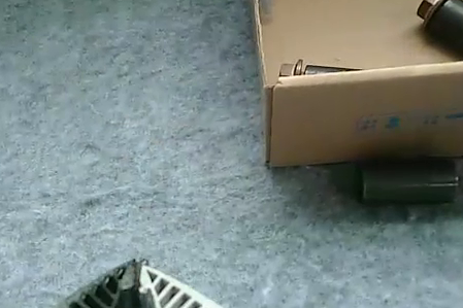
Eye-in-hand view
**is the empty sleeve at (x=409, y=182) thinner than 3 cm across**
yes

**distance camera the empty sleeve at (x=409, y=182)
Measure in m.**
0.179 m

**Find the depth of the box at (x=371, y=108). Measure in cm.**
17.6 cm

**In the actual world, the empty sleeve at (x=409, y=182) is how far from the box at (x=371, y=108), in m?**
0.032 m

